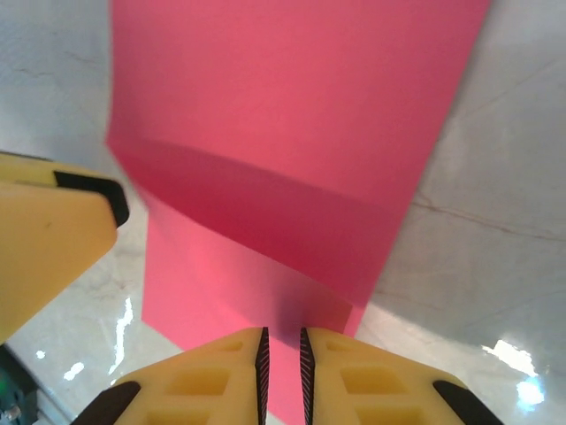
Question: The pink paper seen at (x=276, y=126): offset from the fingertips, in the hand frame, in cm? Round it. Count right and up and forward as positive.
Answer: [0, 5, 4]

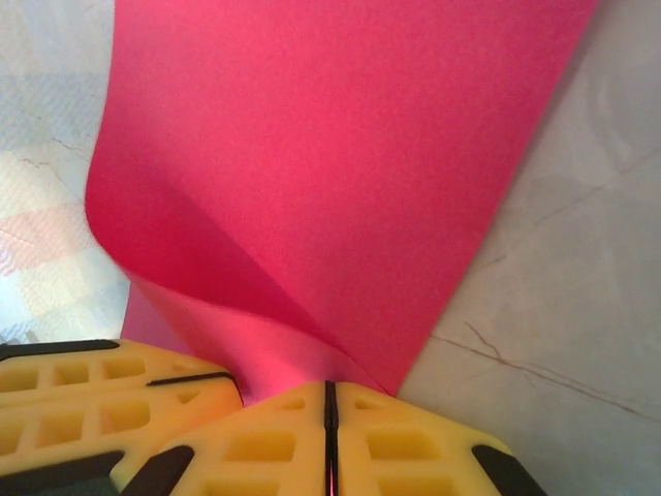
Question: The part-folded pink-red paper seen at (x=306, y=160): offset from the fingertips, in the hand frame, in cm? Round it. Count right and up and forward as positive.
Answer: [-1, 5, 1]

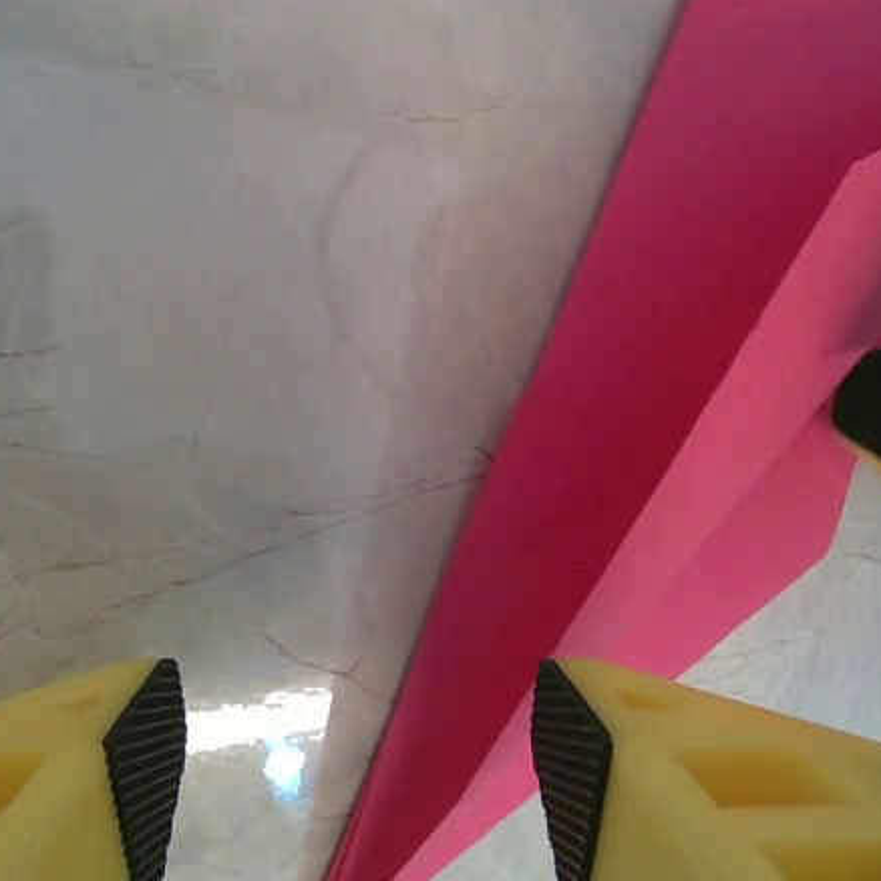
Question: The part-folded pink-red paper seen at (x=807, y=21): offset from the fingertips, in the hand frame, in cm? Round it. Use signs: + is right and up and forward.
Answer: [8, 7, 8]

